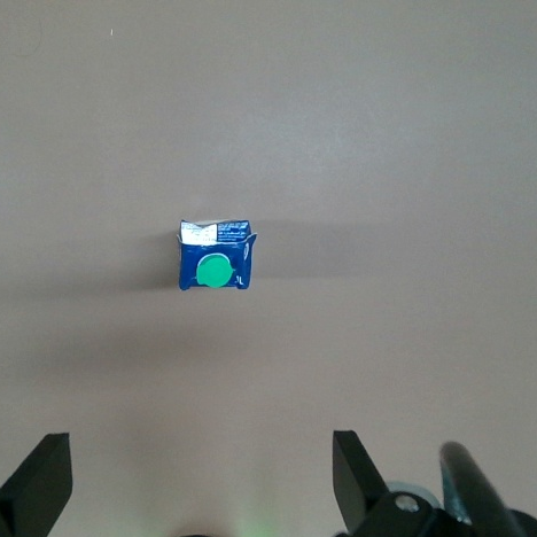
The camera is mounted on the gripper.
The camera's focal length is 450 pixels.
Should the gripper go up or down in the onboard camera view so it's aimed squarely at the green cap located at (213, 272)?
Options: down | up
up
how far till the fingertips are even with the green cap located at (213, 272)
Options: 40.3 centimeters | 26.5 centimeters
26.5 centimeters
